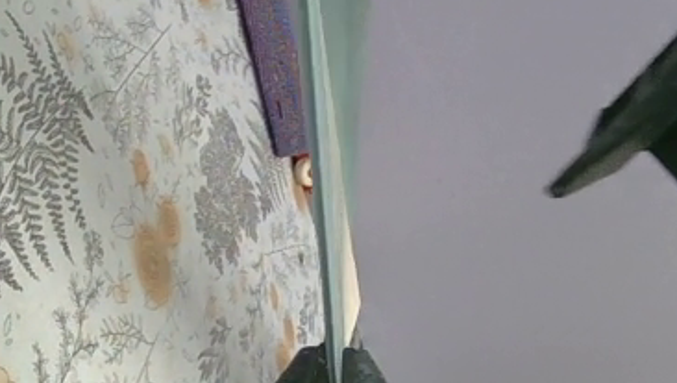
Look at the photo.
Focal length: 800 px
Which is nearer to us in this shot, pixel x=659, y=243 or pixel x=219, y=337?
Pixel x=219, y=337.
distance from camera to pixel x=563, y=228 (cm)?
85.0 cm.
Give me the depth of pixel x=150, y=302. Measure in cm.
42.1 cm.
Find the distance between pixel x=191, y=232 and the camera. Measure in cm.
49.8 cm.
